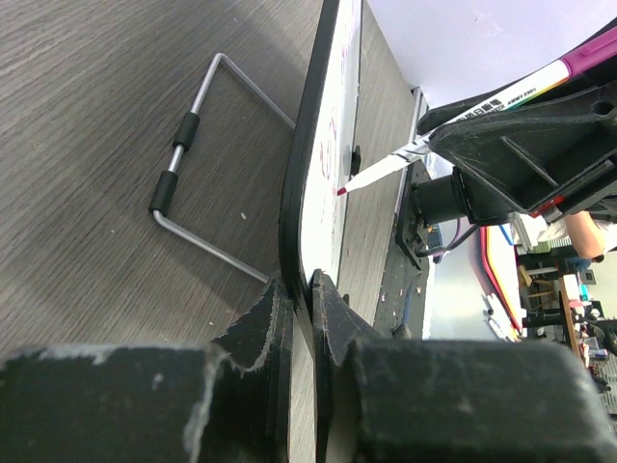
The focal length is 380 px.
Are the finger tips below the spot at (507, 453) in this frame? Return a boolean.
false

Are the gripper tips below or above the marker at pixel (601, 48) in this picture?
below

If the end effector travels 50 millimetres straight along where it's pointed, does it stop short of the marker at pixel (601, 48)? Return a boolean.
true

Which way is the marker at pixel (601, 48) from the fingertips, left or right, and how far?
143 millimetres right

